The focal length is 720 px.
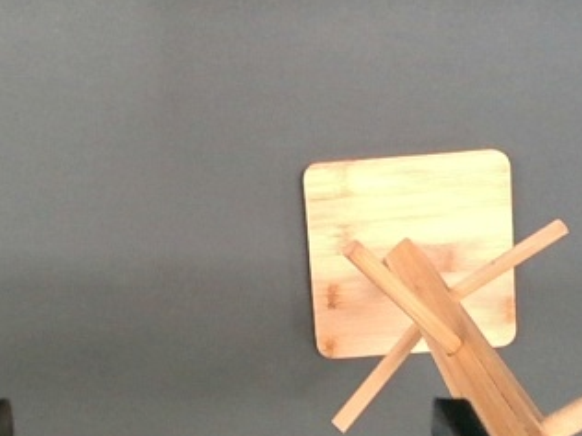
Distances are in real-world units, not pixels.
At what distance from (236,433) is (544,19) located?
1.373 feet

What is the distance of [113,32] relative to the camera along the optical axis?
1.800ft

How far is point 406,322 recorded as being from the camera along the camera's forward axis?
58.5 cm

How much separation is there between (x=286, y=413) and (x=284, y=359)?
0.05 metres

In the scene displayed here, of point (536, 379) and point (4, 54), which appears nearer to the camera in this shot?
point (4, 54)

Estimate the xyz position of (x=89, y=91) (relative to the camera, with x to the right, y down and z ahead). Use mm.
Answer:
(-161, -102, 557)

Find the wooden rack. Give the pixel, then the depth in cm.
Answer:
(407,252), 54.5 cm

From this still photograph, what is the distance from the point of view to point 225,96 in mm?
559

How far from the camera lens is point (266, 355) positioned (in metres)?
0.60

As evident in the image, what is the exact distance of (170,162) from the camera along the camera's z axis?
0.57 metres

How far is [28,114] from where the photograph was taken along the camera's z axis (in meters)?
0.56

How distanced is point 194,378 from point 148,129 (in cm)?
21.1

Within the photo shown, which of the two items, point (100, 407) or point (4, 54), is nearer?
point (4, 54)

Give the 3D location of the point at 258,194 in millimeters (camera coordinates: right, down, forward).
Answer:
(-27, -20, 574)

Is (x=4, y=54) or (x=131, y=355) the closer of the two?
(x=4, y=54)

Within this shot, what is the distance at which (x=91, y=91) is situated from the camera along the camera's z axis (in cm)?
55.7

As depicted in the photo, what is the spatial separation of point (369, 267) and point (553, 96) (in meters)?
0.31

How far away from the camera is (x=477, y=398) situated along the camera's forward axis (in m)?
0.31
